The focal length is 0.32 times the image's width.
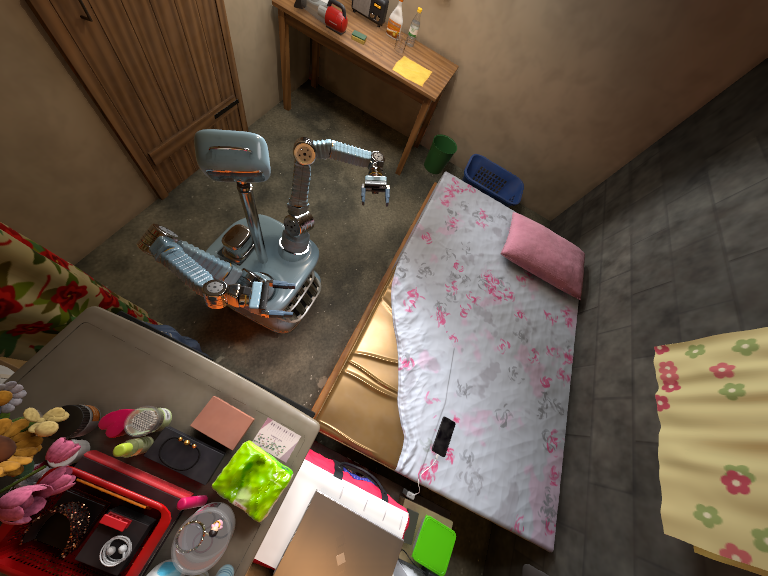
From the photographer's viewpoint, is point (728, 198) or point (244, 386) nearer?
point (244, 386)

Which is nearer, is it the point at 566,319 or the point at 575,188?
the point at 566,319

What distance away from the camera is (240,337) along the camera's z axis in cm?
167.8

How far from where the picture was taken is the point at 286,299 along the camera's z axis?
141.0cm

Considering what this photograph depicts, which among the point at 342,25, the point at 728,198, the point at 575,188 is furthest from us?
the point at 575,188

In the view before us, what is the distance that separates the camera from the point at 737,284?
1145mm

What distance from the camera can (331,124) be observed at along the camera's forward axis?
8.543 feet

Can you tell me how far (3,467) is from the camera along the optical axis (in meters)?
0.455

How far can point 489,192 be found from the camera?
7.978 feet

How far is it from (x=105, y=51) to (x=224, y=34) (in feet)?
2.385

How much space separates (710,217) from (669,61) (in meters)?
1.111

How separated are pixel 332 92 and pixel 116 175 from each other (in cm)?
207.2

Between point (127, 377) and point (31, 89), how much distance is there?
1.342 m

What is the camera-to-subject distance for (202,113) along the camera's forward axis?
5.994 ft

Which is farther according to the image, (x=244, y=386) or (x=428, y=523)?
(x=428, y=523)

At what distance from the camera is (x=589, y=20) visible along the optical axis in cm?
171.7

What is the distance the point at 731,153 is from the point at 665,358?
1.274 m

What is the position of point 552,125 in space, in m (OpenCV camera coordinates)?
(1.365, -1.316, 2.231)

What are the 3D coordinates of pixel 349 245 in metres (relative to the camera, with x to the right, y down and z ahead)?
(-0.268, -0.330, 2.137)

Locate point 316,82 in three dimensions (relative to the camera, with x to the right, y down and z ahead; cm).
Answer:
(-66.2, -201.6, 270.2)

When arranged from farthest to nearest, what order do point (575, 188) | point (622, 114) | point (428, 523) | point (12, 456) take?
1. point (575, 188)
2. point (622, 114)
3. point (428, 523)
4. point (12, 456)

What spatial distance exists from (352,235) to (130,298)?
1.437 metres

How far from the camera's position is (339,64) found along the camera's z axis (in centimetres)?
254.3
